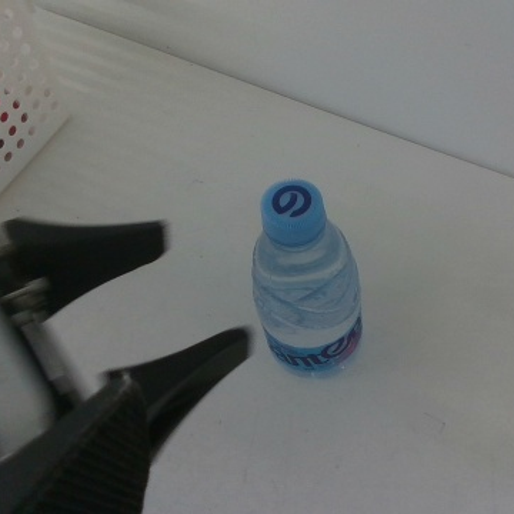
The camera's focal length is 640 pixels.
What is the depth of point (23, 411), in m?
0.200
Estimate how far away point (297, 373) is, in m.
0.434
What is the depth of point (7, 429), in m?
0.194
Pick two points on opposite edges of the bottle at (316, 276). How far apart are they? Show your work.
Physical span ≈ 6.0 cm
Edge pixels: (254, 281), (358, 274)
Apparent span = √((358 − 254)² + (281 − 274)²) = 104 px
